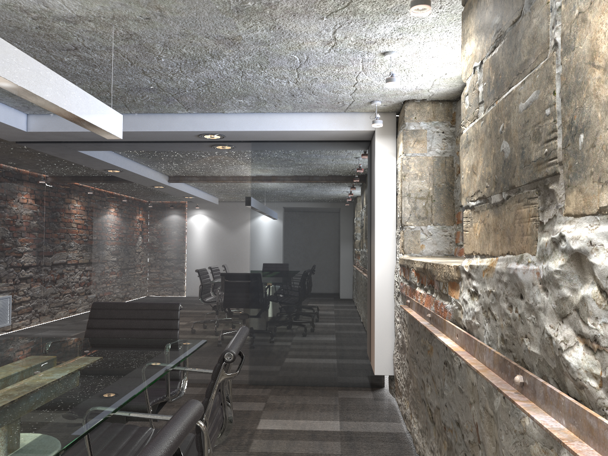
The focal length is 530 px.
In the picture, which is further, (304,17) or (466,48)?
(304,17)

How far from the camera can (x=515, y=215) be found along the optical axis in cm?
139

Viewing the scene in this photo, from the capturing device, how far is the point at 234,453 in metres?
2.89

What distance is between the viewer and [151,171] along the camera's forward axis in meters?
4.44

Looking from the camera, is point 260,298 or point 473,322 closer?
point 473,322

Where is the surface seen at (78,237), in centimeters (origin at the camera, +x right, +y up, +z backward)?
(-191, -8, -445)

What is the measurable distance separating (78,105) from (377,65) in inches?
64.2

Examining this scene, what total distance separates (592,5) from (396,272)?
9.55ft

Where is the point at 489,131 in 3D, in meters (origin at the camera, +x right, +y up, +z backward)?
(0.56, 0.29, -1.60)

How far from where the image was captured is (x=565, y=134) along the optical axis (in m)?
1.10

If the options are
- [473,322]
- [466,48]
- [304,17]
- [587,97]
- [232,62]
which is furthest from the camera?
[232,62]

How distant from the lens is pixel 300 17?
2.33 metres

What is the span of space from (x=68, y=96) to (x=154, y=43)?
0.83m

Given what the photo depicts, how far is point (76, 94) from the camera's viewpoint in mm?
2000

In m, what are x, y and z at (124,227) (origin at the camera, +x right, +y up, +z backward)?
(-1.51, 0.01, -4.44)

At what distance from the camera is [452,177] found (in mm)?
3576

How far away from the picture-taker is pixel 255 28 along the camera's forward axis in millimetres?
2455

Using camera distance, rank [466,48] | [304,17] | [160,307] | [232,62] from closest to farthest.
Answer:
[466,48], [304,17], [160,307], [232,62]

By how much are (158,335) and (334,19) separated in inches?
69.1

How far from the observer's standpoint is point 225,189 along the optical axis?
4405 millimetres

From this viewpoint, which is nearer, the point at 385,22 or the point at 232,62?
the point at 385,22

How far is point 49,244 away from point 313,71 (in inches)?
111

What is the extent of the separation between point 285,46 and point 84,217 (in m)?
2.65
